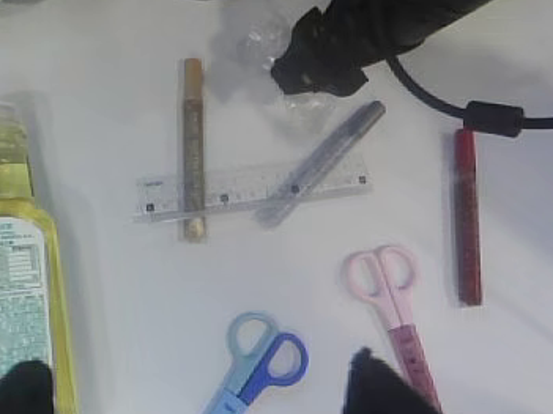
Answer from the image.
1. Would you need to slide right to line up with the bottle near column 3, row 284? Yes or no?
No
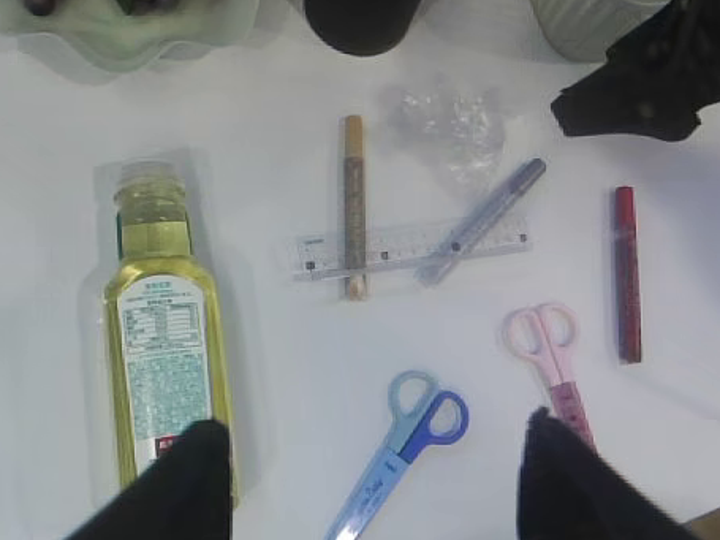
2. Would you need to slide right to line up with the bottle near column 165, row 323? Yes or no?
No
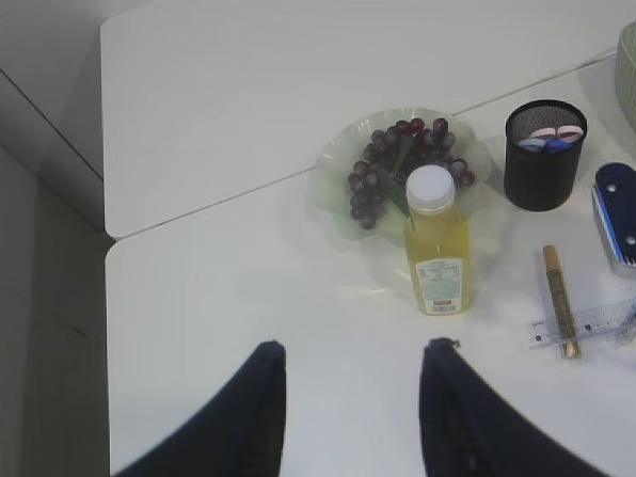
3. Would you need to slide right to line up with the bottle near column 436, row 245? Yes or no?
Yes
